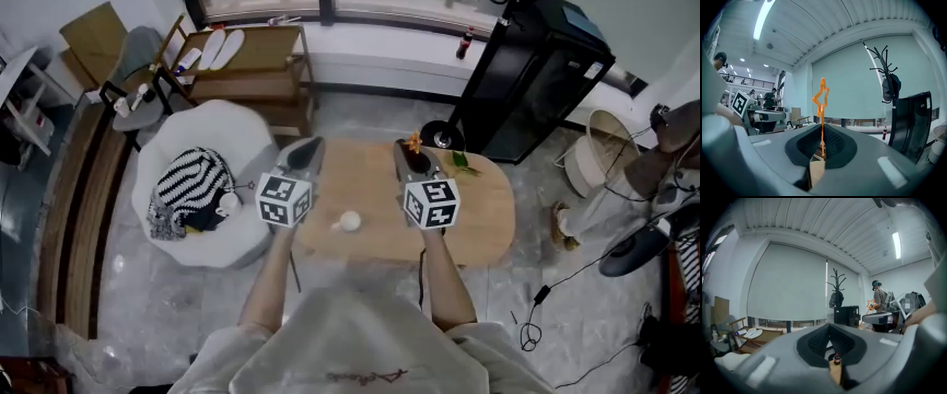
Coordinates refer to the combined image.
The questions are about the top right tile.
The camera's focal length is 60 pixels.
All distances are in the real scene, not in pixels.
The distance separating the point at (x=779, y=87) and the point at (x=805, y=51) is roughly 15.3 feet.
Weighing the point at (x=779, y=87) against the point at (x=815, y=105) for camera distance, the nearer is the point at (x=815, y=105).
The nearer to the camera, of the point at (x=855, y=65) and the point at (x=805, y=51), is the point at (x=855, y=65).
Measured point to point, the point at (x=775, y=106) and the point at (x=785, y=68) are 5.4 feet apart.
Depth comparison of the point at (x=838, y=79) and the point at (x=785, y=68): the farther is the point at (x=785, y=68).
The point at (x=775, y=106) appears at a camera distance of 5.9 feet.
